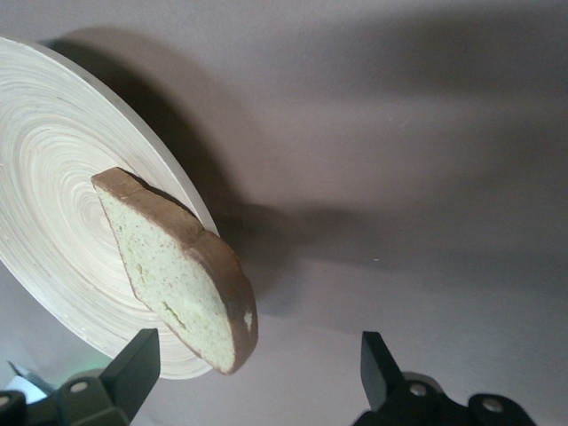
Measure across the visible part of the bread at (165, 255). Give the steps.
True size ≈ 14.7 cm
Opposite edges: (94, 186), (255, 342)
Apparent size = √((255 - 94)² + (342 - 186)²) = 224 px
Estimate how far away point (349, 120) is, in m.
0.173
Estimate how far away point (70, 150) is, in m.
0.262
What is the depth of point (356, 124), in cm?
17.2
